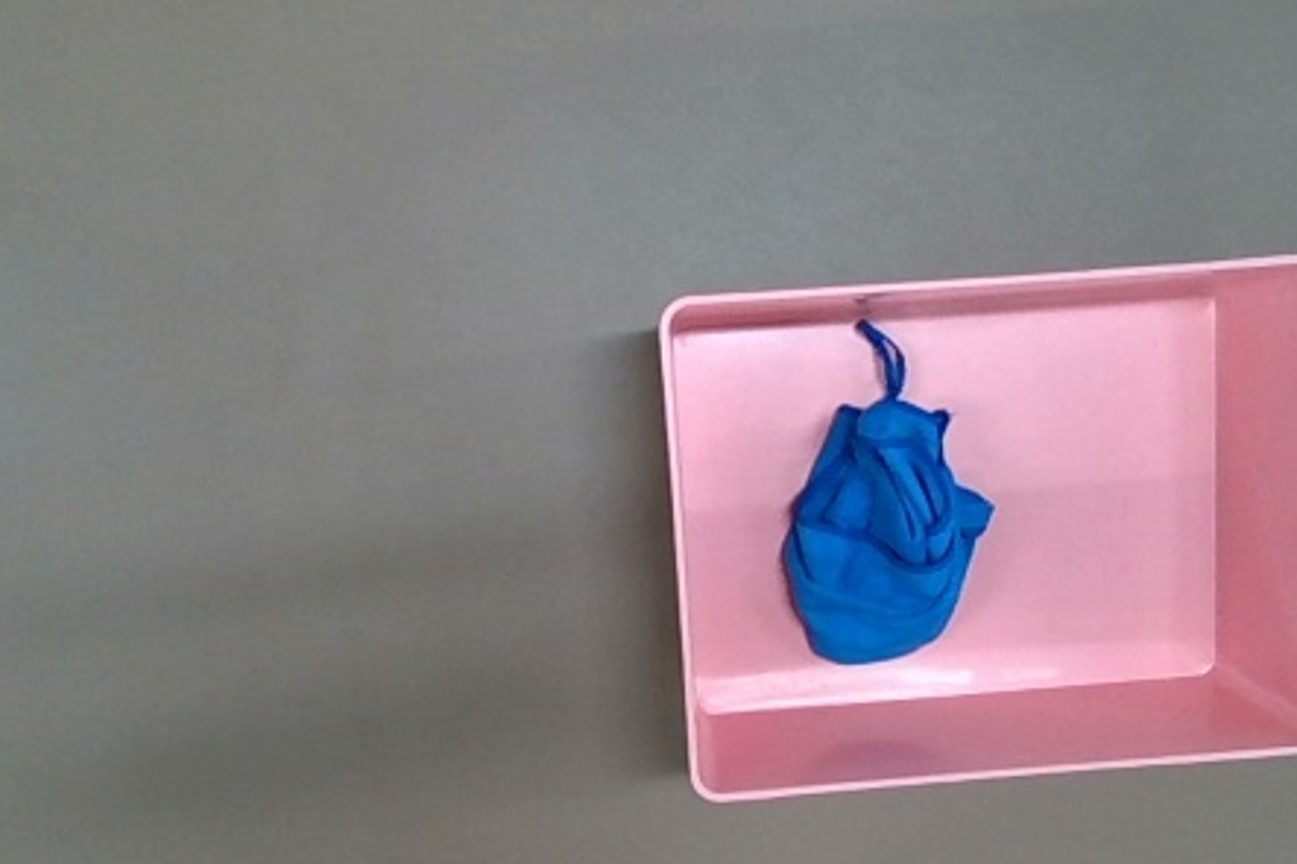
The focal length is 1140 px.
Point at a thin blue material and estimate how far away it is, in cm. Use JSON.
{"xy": [882, 534], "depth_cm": 59.2}
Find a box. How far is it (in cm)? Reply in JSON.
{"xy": [1149, 417], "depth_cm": 61.8}
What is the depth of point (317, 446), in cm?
61.3
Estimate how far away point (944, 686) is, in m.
0.64
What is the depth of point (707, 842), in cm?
65.3
